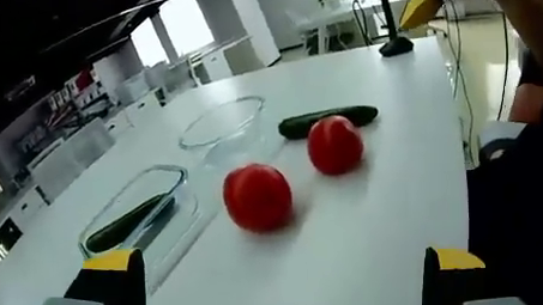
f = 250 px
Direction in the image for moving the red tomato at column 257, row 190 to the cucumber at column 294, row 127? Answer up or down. up
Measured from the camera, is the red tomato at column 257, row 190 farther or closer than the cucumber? closer
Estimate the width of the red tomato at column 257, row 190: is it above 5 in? no
